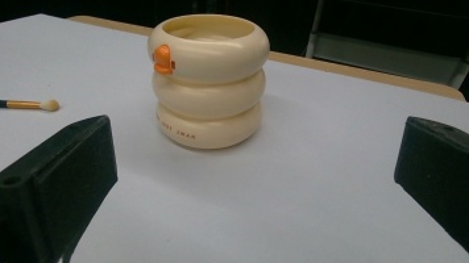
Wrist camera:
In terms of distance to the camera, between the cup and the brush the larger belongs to the brush.
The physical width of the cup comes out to 96 mm.
